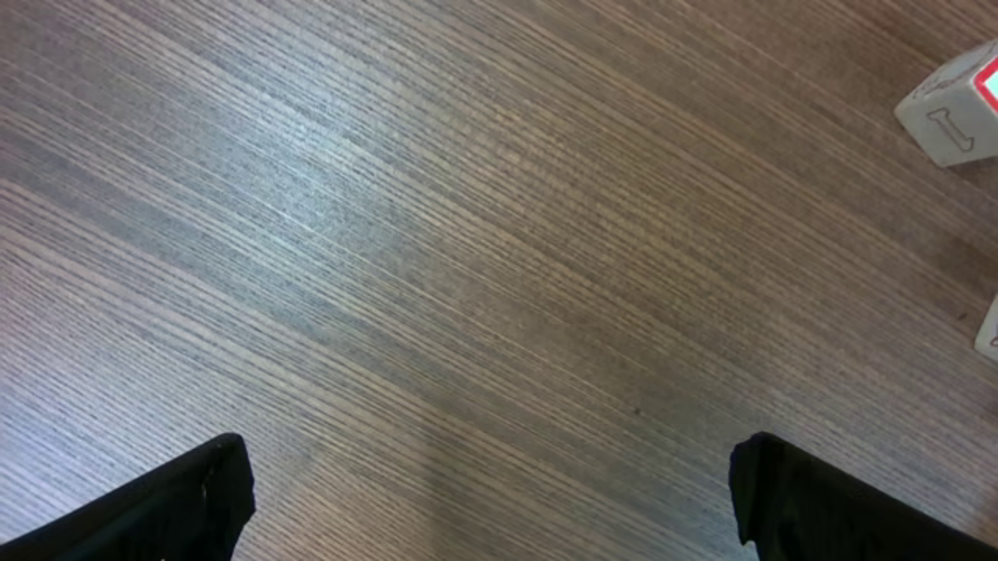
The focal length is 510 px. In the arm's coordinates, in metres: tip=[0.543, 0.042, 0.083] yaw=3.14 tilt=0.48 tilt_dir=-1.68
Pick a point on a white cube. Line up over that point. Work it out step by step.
White cube: pixel (953, 114)
Spot straight below the gripper: (485, 376)
Gap right in the picture ≈ 0.162 m
Gap up in the picture ≈ 0.095 m
Picture right, in the arm's axes = (cos(yaw), sin(yaw)) = (cos(3.14), sin(3.14)) = (-1.000, 0.002)
Picture up, in the arm's axes = (-sin(yaw), cos(yaw)) = (-0.002, -1.000)
Move = gap right · picture right + gap up · picture up = 0.162 · (-1.000, 0.002) + 0.095 · (-0.002, -1.000) = (-0.162, -0.095) m
Target = tip + move = (0.543, 0.042) + (-0.162, -0.095) = (0.381, -0.053) m
Distance to move = √((-0.162)² + (-0.095)²) = 0.188 m
Lined up to begin with (within 0.02 m)? 0.188 ≥ 0.02, so no
